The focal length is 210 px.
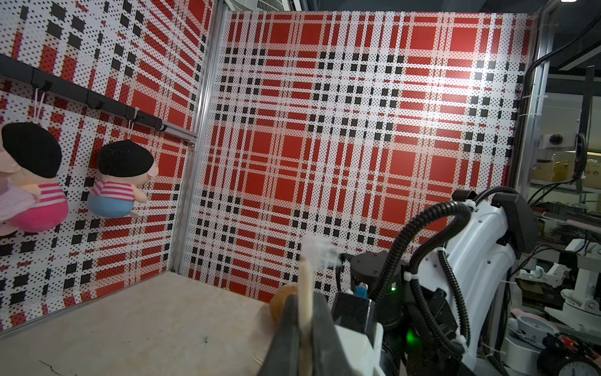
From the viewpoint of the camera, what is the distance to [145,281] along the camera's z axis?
0.625 meters

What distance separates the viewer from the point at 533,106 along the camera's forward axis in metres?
0.568

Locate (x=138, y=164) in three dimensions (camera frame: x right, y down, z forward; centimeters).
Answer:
(-39.6, -4.6, 50.4)

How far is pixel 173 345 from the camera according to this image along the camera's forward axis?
431 millimetres

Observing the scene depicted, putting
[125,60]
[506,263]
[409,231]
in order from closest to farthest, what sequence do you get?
[409,231] → [506,263] → [125,60]

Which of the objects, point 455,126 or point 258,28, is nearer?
point 455,126

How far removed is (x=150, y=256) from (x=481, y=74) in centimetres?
115.9

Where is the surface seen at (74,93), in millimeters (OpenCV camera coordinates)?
(-456, -172, 420)

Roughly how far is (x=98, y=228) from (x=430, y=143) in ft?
3.113

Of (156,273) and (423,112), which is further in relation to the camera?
(156,273)

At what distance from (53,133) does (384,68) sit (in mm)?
852

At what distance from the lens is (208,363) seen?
15.97 inches

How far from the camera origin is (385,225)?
659 millimetres

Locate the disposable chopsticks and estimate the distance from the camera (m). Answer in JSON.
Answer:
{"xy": [304, 280], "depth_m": 0.072}

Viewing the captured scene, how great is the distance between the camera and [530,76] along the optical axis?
58.0 centimetres

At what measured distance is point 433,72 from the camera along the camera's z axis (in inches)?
25.70

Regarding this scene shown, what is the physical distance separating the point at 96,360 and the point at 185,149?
0.569 metres

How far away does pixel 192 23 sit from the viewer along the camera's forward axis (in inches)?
27.67
